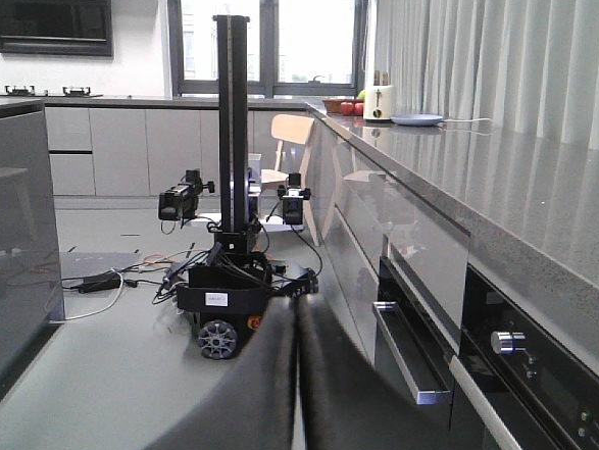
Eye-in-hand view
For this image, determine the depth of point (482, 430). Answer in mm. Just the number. 795
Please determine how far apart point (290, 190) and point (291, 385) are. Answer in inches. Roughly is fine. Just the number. 84
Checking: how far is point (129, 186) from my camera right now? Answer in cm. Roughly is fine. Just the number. 394
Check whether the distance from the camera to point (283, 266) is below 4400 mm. yes
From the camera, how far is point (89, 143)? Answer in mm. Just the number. 3814
